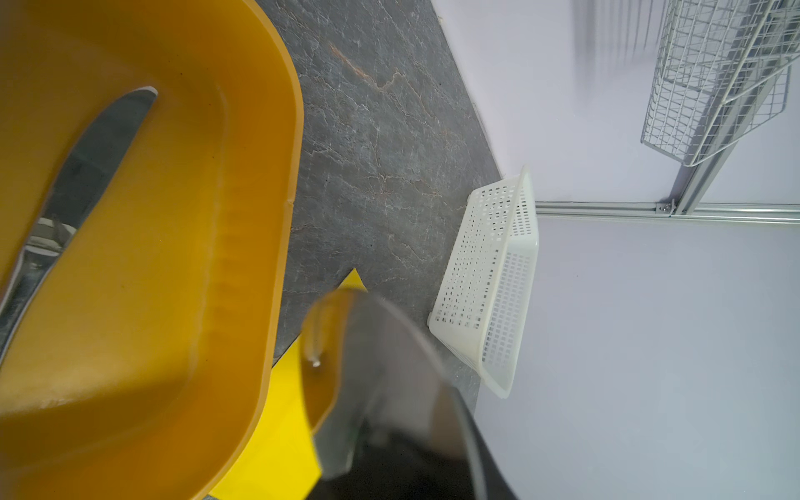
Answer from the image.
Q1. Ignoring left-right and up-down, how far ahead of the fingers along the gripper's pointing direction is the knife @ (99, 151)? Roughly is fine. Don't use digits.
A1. nine centimetres

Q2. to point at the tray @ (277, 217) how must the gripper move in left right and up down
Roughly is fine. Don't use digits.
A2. left: seven centimetres; up: three centimetres

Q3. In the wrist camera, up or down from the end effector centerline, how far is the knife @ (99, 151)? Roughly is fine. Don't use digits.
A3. up: six centimetres

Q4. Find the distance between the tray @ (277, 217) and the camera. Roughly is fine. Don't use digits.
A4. seventeen centimetres

